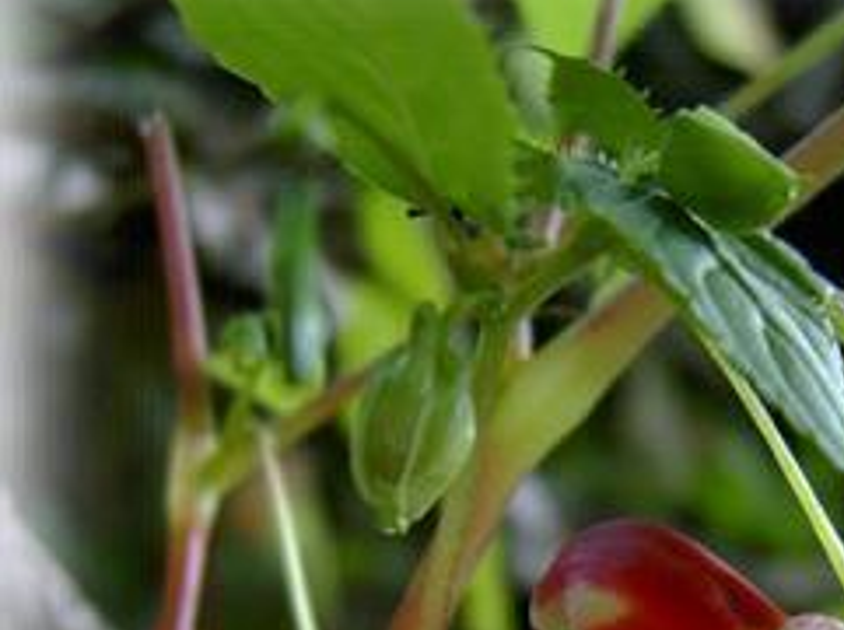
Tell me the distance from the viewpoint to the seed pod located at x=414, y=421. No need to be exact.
19 cm

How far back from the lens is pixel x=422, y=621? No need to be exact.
20 cm

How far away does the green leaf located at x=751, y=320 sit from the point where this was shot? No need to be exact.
17 cm

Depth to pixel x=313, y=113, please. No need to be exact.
18 cm

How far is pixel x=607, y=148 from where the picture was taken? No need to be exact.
19 cm

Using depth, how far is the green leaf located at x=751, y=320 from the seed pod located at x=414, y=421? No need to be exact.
2 cm

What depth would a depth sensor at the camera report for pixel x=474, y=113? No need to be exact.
18 cm

